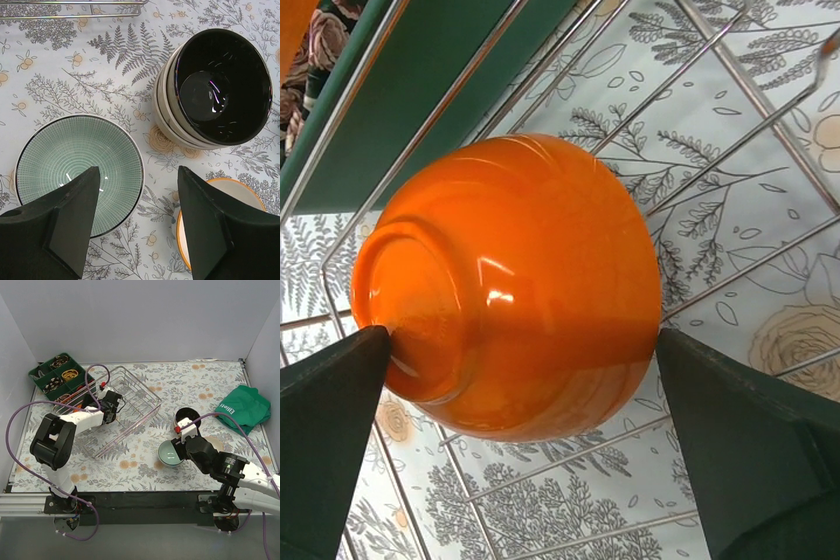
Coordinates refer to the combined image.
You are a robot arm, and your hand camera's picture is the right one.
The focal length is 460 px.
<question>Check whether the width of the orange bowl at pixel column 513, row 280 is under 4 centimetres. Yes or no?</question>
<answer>No.</answer>
